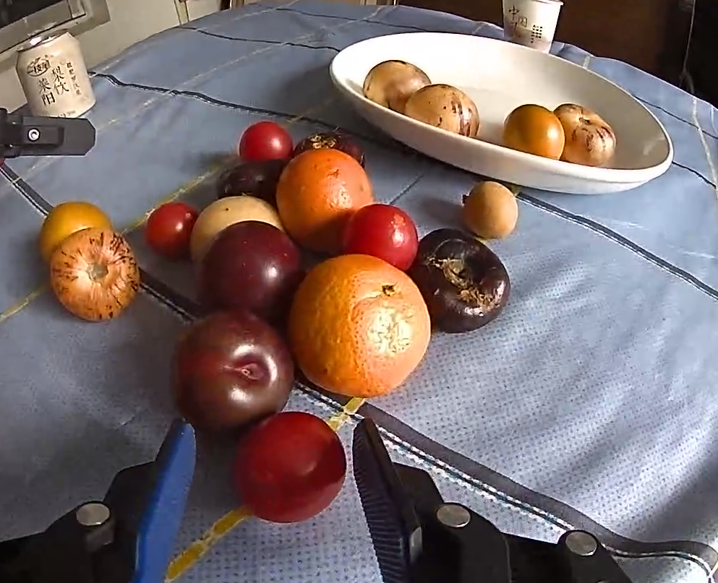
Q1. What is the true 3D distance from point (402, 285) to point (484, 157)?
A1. 10.9 centimeters

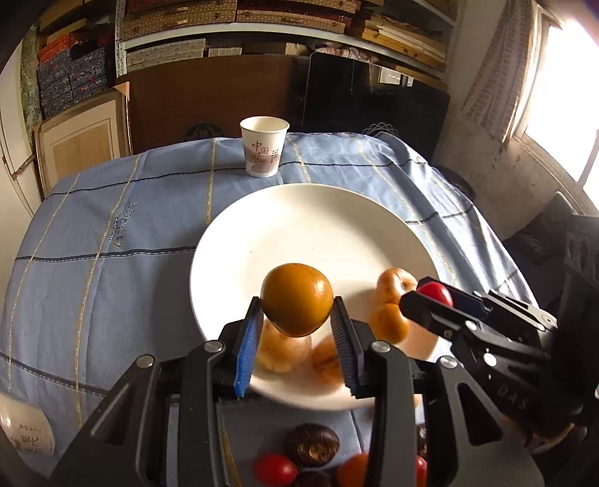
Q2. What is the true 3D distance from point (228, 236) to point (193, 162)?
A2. 21.6 centimeters

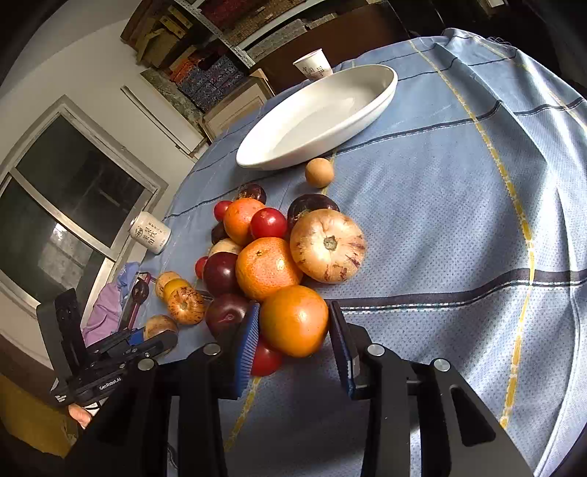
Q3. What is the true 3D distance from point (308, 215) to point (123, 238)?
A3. 146.6 centimeters

